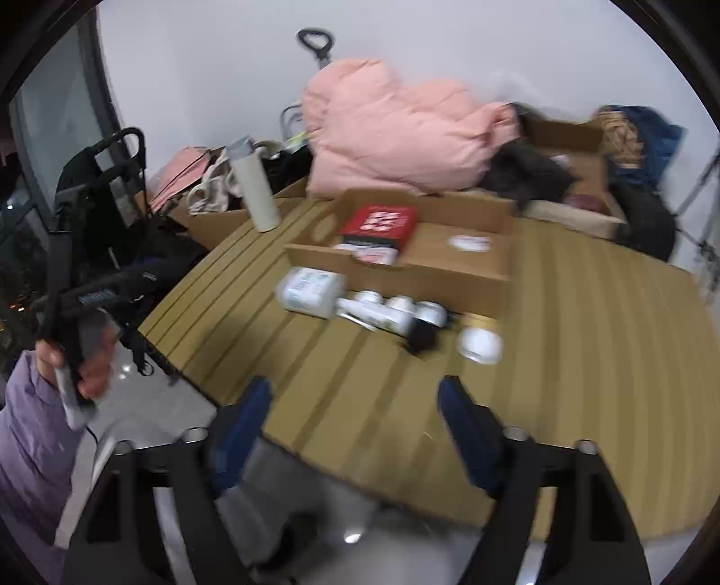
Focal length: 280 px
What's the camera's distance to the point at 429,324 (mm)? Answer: The camera is 300 mm from the point at 429,324.
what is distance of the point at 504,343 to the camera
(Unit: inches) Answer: The point at 504,343 sits about 11.4 in away.
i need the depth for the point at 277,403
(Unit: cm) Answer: About 29.3 cm.
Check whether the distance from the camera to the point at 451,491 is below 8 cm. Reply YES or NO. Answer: NO
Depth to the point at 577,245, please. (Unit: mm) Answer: About 376 mm.
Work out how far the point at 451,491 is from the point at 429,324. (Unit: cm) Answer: That's roughly 17.9 cm.
